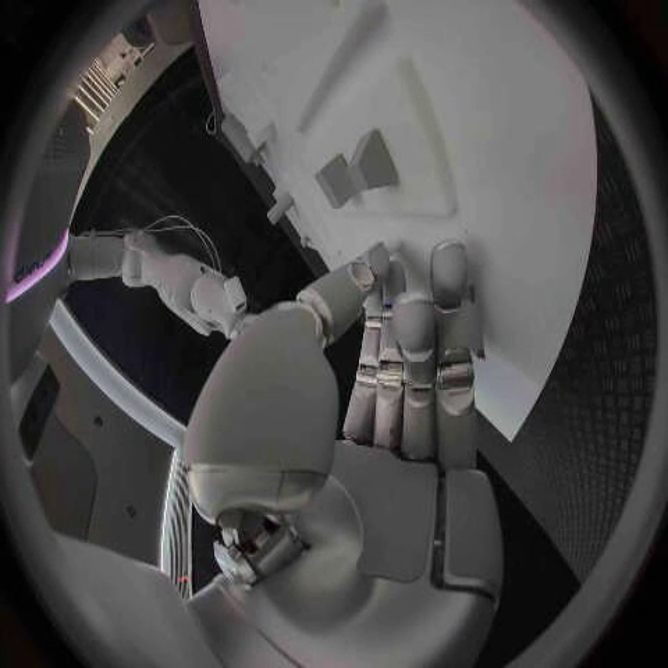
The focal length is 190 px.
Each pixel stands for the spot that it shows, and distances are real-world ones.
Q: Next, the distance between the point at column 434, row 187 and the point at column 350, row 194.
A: 56 mm
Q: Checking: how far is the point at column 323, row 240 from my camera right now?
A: 250 mm
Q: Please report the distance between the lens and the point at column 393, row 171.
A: 68 mm
